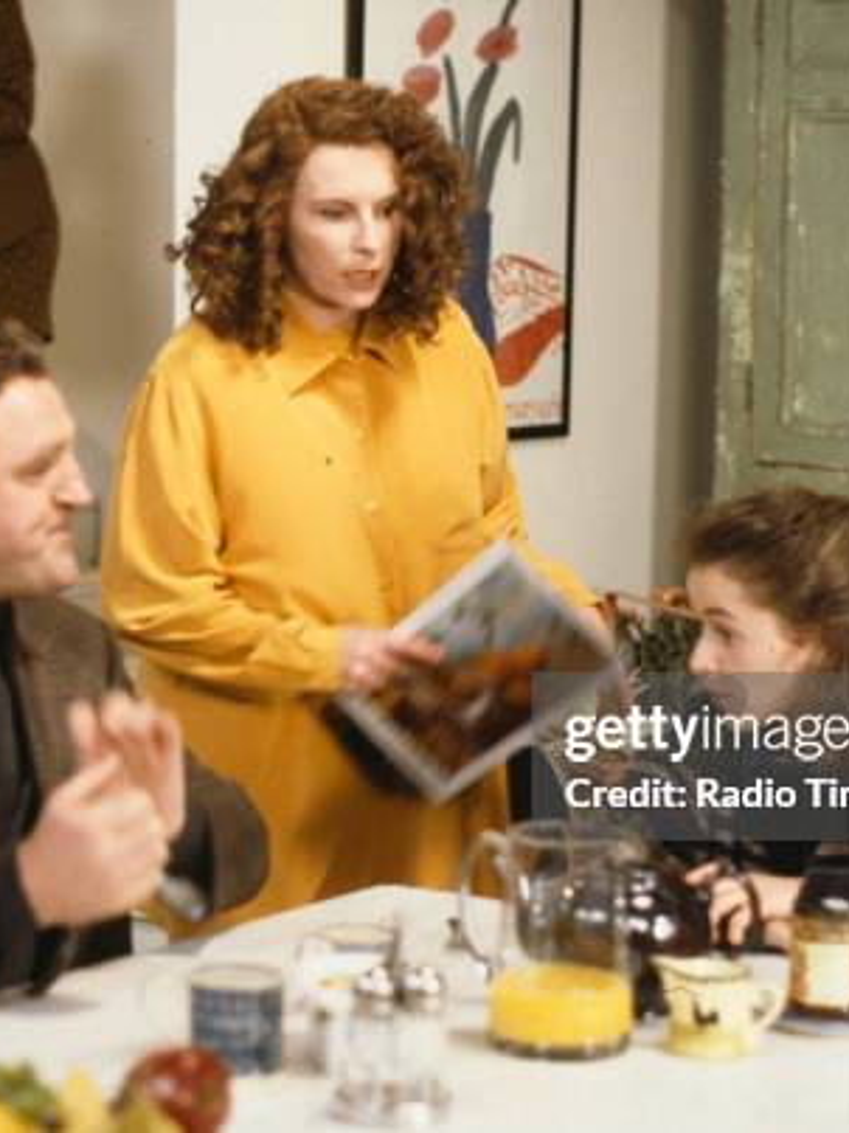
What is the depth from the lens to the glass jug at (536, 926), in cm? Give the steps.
Edges: (551, 820), (551, 1059)
Real size across the view ≈ 20.3 cm
Size in pixels = 1059 - 820 = 239 px
Focal length ≈ 2710 px
Distance from the camera = focal length · real size / size in pixels = 2710 · 20.3 / 239 = 230.2 cm
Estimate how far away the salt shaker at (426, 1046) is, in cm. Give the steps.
Edges: (423, 964), (422, 1129)
Real size across the view ≈ 12.6 cm
Size in pixels = √((423 - 422)² + (1129 - 964)²) = 165 px
Distance from the camera = focal length · real size / size in pixels = 2710 · 12.6 / 165 = 206.9 cm
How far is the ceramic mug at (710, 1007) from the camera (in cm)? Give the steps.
Edges: (662, 998), (784, 998)
Real size across the view ≈ 10.1 cm
Size in pixels = 784 - 662 = 122 px
Distance from the camera = focal length · real size / size in pixels = 2710 · 10.1 / 122 = 224.4 cm
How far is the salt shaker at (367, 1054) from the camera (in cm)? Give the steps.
Edges: (380, 962), (368, 1127)
Real size across the view ≈ 12.6 cm
Size in pixels = √((380 - 368)² + (1127 - 962)²) = 165 px
Distance from the camera = focal length · real size / size in pixels = 2710 · 12.6 / 165 = 206.9 cm
